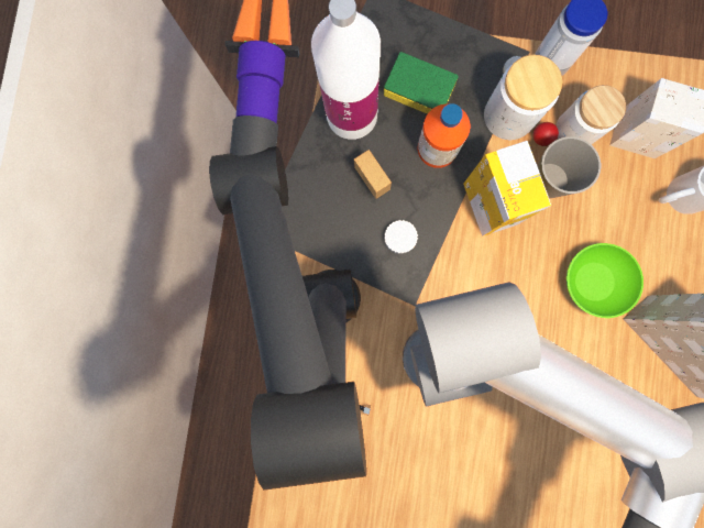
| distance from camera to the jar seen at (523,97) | 71.9 centimetres |
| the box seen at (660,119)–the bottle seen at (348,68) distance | 46.3 centimetres |
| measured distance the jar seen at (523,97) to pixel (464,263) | 27.3 centimetres |
